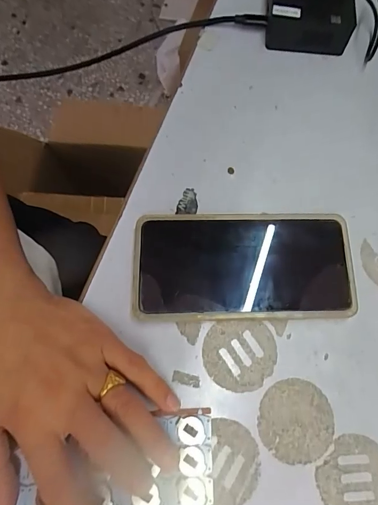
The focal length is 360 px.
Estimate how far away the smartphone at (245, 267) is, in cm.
28.2
